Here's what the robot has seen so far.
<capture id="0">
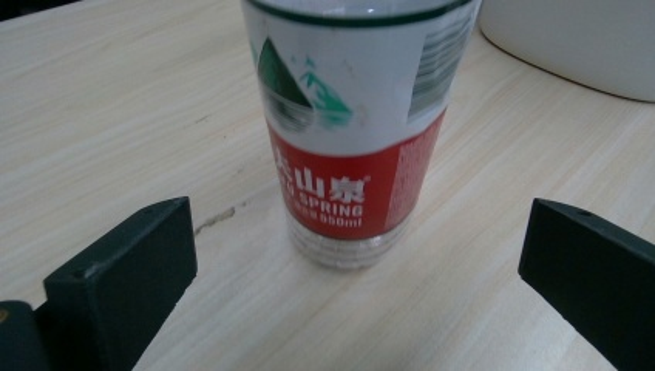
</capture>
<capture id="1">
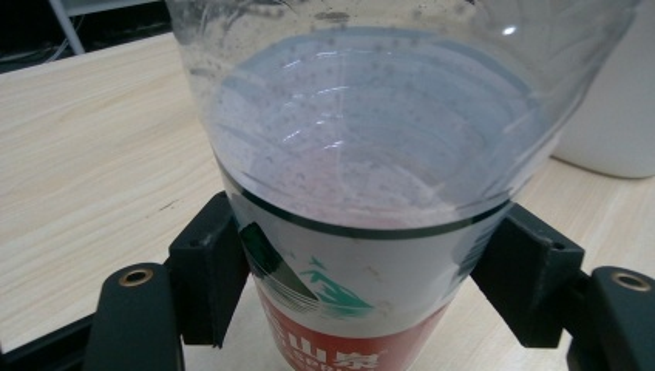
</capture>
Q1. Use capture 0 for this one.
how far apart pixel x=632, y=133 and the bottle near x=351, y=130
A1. 0.247 m

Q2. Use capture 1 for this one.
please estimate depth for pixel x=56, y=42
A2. 1.488 m

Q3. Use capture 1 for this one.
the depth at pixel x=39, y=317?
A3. 0.162 m

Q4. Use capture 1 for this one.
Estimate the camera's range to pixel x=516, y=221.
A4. 0.078 m

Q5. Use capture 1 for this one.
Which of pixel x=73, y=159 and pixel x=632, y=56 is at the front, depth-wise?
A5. pixel x=632, y=56

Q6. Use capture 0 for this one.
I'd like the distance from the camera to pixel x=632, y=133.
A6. 0.229 m

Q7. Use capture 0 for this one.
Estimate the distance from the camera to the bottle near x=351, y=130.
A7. 0.090 m

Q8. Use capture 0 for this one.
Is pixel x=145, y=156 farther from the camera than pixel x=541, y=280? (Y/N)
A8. Y

